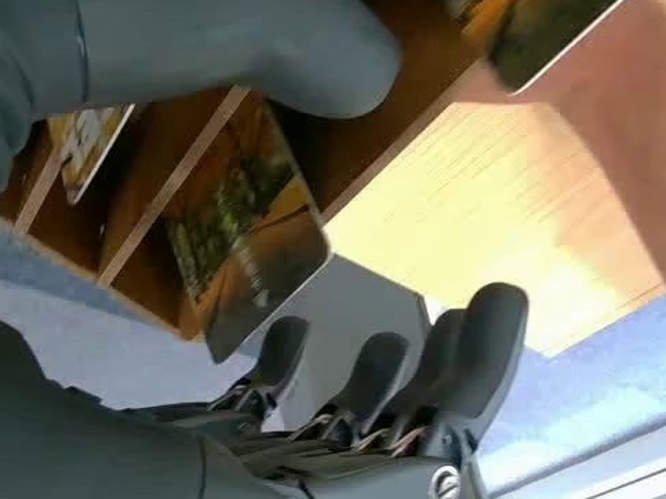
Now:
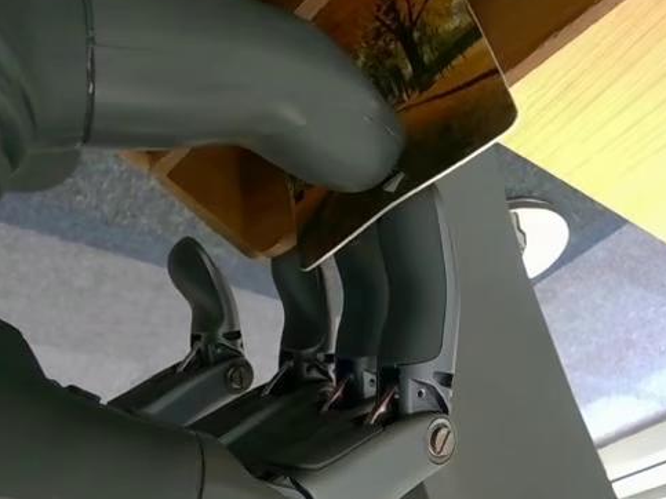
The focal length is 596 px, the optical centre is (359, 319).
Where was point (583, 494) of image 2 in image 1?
out of view
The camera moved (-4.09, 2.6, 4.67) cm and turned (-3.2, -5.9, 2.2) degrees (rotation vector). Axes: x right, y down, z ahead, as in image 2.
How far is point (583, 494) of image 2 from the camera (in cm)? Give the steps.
Same point in image 1: out of view, so can't triangulate
Depth by eye ≈ 52.5 cm
